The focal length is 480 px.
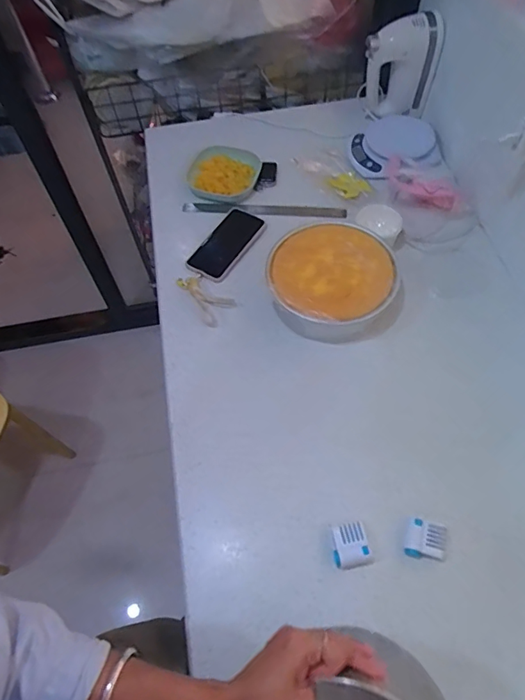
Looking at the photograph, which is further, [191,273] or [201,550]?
[191,273]

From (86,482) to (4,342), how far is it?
69.0 centimetres

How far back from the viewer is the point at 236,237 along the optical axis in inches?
35.42

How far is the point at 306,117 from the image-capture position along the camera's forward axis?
105.5 centimetres

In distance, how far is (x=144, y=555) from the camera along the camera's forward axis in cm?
150.4

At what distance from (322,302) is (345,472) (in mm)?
264

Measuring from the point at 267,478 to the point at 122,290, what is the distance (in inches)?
51.32

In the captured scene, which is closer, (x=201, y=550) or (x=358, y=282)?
(x=201, y=550)

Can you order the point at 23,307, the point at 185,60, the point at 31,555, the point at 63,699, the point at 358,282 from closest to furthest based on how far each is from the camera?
1. the point at 63,699
2. the point at 358,282
3. the point at 185,60
4. the point at 31,555
5. the point at 23,307

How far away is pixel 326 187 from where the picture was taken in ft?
3.071

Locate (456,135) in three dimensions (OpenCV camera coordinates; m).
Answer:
(0.368, -0.405, 0.907)

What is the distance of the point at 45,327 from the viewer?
1949 millimetres

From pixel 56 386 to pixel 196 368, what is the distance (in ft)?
3.781

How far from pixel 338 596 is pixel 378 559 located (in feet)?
0.228

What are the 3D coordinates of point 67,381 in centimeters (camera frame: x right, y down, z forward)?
(-71.9, 11.4, 176.7)

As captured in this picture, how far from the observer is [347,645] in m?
0.410

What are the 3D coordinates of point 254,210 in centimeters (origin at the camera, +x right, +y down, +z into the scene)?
(-1.6, -28.5, 98.0)

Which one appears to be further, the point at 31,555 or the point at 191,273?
the point at 31,555

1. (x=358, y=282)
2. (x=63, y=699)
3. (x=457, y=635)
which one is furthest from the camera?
(x=358, y=282)

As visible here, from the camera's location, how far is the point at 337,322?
0.738 metres

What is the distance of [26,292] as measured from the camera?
211.6 centimetres

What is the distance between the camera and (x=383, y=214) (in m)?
0.844

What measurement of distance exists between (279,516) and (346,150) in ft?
2.406
